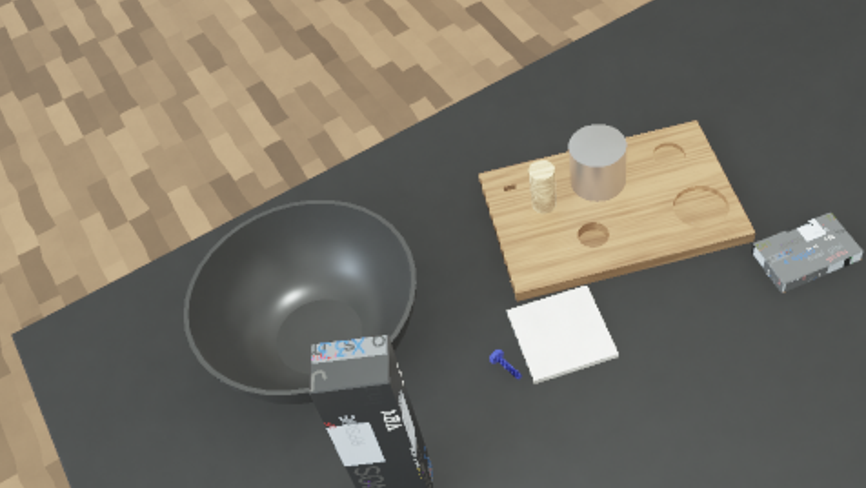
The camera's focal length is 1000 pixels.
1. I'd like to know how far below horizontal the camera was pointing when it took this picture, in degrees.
52°
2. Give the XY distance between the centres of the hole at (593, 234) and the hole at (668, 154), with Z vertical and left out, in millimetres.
91 millimetres
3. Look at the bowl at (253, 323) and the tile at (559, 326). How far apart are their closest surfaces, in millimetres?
66 millimetres
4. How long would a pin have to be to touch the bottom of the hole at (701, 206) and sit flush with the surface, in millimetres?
5 millimetres
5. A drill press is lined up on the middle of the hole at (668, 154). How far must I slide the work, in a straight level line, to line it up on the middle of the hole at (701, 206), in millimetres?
53 millimetres
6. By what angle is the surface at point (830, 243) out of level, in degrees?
0°
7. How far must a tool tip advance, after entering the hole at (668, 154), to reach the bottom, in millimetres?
4 millimetres
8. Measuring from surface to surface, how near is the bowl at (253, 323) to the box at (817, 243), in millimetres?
226 millimetres
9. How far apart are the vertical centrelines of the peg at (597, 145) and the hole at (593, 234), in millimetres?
49 millimetres
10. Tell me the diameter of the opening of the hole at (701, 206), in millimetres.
38 millimetres
